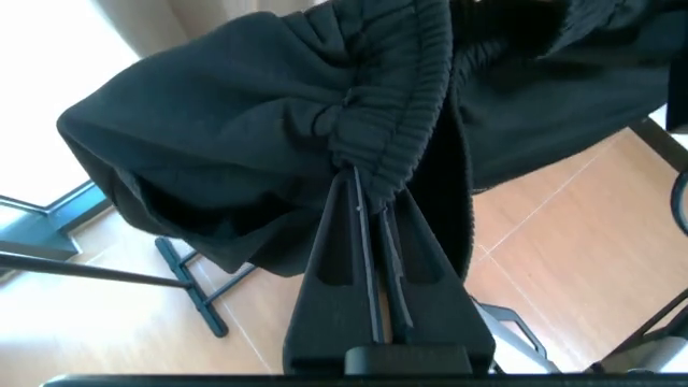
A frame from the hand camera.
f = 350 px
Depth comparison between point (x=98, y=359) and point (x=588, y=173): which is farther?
Point (x=588, y=173)
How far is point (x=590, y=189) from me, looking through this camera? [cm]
127.3 cm
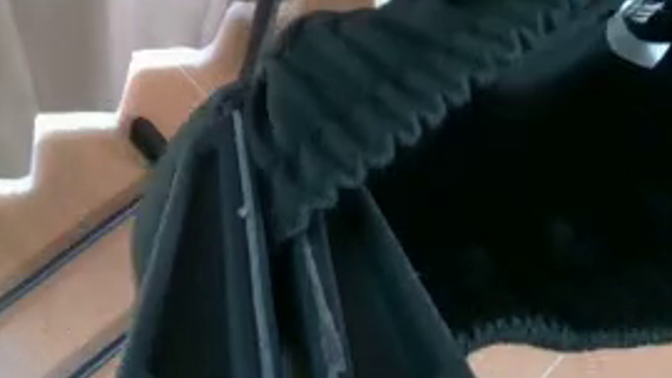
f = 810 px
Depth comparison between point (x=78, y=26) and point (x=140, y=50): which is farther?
Point (x=140, y=50)
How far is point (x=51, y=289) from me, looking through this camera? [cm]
120.8 cm
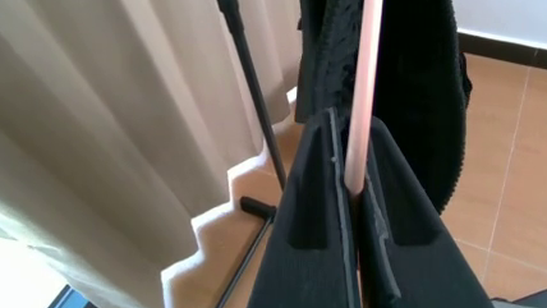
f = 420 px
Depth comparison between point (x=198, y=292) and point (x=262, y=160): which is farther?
Point (x=262, y=160)
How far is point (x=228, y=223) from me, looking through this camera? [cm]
134.5 cm
